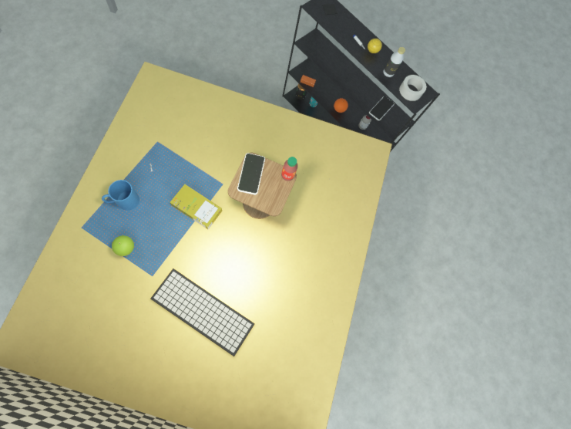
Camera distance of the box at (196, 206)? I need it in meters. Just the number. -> 1.4
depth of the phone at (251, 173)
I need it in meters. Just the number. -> 1.3
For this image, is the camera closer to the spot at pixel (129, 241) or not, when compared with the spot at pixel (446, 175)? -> Yes.
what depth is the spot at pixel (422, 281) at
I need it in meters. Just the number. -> 2.3
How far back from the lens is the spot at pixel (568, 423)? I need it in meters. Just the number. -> 2.2
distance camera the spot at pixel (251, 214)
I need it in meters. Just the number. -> 1.4
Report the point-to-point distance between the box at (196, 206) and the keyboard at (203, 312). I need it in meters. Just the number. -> 0.4
